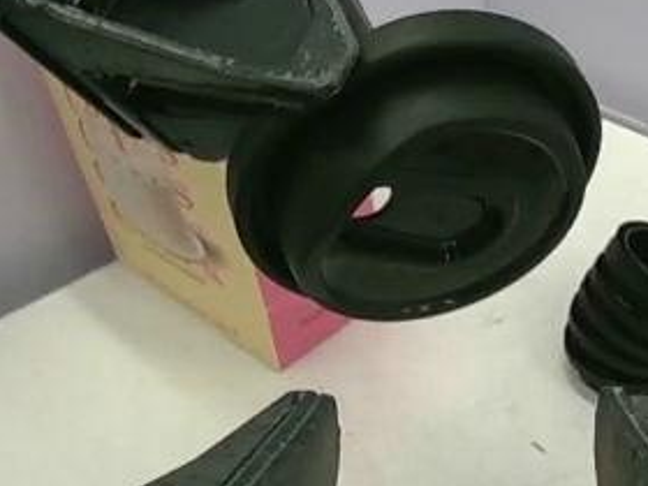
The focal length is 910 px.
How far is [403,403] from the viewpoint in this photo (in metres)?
0.611

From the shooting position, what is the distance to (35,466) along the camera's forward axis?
62.1 centimetres

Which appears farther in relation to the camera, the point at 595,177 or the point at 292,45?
the point at 595,177

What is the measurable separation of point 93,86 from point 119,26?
0.098ft

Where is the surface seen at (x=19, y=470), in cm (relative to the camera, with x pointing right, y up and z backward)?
(-19.4, -14.8, -62.1)

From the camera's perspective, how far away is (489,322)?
663 millimetres

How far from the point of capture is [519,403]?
0.594 metres

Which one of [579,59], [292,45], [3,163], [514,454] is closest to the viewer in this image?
[292,45]

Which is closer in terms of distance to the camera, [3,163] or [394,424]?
[394,424]

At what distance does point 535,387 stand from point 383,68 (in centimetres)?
46.3

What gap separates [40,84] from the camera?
739 millimetres

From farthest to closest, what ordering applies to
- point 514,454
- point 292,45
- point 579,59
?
1. point 579,59
2. point 514,454
3. point 292,45

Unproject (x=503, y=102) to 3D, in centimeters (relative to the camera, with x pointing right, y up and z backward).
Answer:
(3.6, 2.8, -18.2)

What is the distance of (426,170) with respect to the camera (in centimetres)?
19.3

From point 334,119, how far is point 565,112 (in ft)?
0.166

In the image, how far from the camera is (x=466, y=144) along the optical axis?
18.8 centimetres

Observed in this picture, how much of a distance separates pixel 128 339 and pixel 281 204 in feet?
1.774

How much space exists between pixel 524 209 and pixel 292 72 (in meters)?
0.063

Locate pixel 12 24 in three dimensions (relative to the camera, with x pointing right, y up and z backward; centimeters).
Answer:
(-7.0, 5.0, -22.1)

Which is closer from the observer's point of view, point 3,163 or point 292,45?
point 292,45

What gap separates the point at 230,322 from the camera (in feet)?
2.208

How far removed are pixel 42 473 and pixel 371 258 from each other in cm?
47.2

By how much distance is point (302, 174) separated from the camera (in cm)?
18.9
